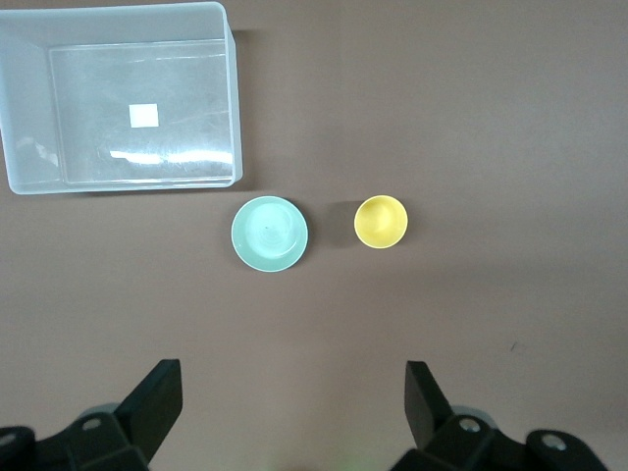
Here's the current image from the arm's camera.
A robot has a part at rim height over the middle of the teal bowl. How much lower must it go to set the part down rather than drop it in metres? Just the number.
0.03
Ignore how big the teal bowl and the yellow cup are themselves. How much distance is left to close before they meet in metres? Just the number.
0.07
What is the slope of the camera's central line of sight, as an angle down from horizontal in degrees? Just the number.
82
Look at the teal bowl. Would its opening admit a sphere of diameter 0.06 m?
Yes
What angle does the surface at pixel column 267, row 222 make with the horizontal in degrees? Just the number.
1
